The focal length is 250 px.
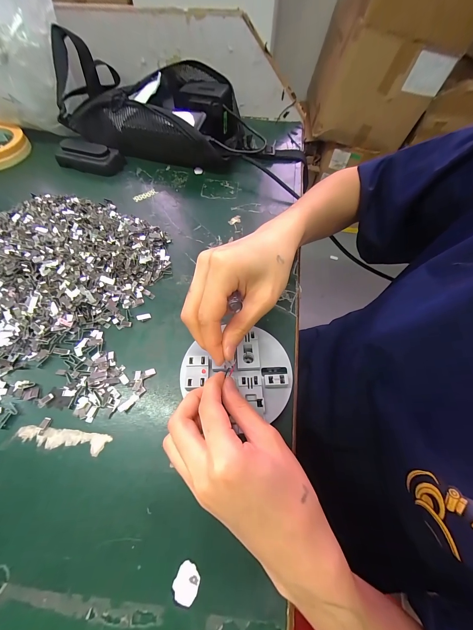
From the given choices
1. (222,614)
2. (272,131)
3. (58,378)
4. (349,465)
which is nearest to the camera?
(222,614)

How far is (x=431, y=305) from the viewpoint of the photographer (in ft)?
0.643

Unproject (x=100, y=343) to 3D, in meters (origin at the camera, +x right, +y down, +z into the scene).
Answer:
(-0.142, 0.030, 0.258)

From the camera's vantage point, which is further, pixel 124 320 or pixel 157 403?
pixel 124 320

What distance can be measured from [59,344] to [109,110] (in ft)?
1.271

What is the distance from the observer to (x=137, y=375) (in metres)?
0.241

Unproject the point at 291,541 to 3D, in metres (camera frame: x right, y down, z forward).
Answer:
(0.031, 0.129, 0.140)

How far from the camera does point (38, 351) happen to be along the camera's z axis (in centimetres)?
25.1

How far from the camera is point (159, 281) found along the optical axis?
0.299 m

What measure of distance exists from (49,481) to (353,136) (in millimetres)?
1503

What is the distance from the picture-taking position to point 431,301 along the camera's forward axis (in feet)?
0.644

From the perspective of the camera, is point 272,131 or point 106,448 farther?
point 272,131

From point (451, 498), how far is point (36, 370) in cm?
35.6

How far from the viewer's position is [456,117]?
1113 mm

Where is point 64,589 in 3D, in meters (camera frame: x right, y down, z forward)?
(-0.118, 0.189, 0.170)

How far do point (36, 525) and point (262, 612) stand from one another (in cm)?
17.5

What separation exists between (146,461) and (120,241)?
245mm

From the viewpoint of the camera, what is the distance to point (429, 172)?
0.229 meters

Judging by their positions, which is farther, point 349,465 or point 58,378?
point 349,465

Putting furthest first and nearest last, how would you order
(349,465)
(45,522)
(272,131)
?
1. (272,131)
2. (349,465)
3. (45,522)

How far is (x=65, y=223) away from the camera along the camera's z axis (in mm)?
317

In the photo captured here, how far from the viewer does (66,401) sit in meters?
0.230

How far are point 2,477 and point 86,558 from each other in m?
0.097
